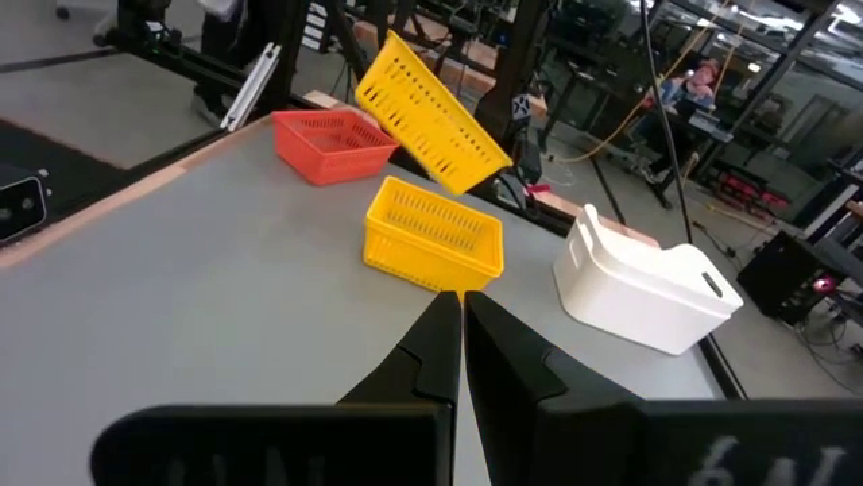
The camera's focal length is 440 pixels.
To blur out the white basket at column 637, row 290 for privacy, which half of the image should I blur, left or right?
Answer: right
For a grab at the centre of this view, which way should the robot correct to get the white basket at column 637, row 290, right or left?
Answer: right
